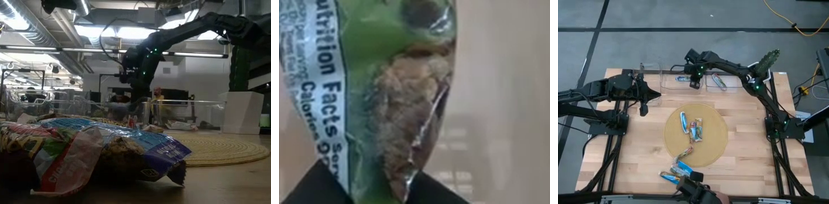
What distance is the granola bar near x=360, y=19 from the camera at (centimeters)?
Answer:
8.1 cm.
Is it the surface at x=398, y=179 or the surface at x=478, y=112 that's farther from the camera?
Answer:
The surface at x=478, y=112.
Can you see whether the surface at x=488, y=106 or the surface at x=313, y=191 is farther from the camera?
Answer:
The surface at x=488, y=106.
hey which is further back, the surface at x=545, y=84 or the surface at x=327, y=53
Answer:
The surface at x=545, y=84.
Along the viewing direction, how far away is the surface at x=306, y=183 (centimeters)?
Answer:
8.4 cm.
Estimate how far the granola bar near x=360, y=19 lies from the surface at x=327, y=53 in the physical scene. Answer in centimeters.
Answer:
0.8 cm.
